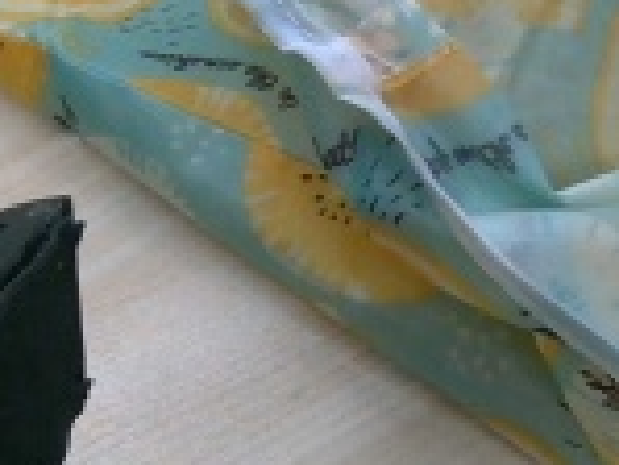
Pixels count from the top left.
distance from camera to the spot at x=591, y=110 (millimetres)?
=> 155
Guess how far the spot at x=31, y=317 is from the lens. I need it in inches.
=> 3.3
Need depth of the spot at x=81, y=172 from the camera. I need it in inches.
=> 7.9
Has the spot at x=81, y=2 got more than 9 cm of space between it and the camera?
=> yes
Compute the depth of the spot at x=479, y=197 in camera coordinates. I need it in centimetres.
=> 13.8
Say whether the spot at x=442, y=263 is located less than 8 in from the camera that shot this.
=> yes
